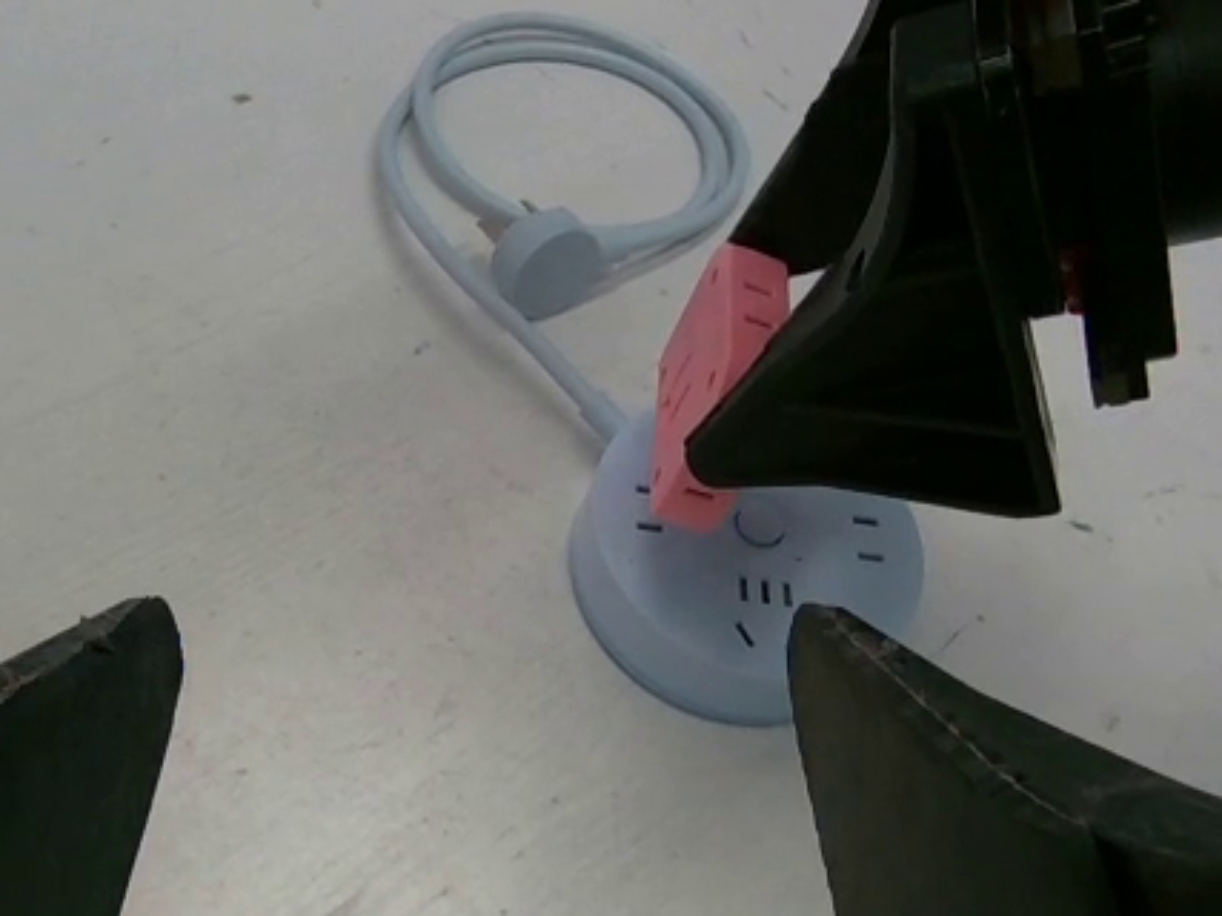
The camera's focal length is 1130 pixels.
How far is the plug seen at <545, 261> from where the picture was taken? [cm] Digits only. 37.5
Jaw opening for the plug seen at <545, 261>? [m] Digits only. 0.038
